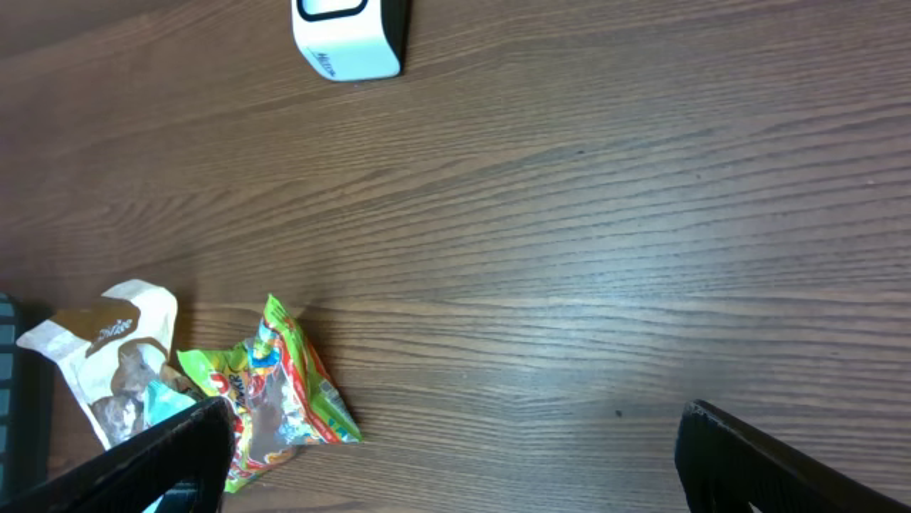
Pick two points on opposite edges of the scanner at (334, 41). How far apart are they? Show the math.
True span ~ 9.8 cm
Edge pixels: (295, 41), (406, 41)
Span in the image = 406 - 295 = 111 px
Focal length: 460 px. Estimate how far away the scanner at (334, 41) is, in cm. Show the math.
Depth = focal length * true span / span in the image = 460 * 9.8 / 111 = 40.6 cm
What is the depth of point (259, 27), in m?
0.509
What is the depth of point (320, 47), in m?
0.405
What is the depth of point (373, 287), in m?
0.405
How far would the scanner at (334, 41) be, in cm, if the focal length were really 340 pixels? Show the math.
Depth = focal length * true span / span in the image = 340 * 9.8 / 111 = 30.0 cm
